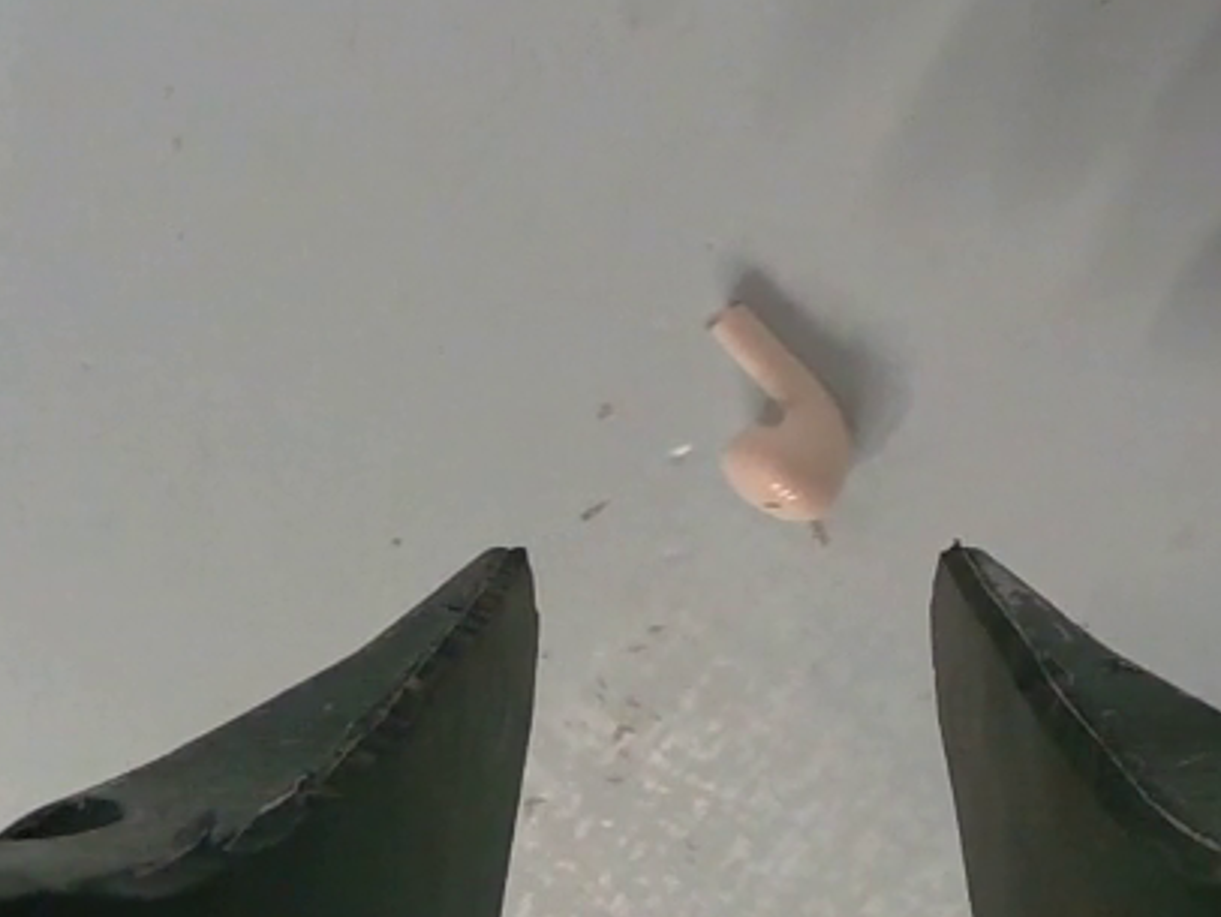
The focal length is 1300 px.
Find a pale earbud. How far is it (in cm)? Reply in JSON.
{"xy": [786, 464], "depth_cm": 18.1}
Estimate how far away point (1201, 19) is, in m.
0.146
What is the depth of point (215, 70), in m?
0.207
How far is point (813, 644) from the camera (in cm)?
19.6
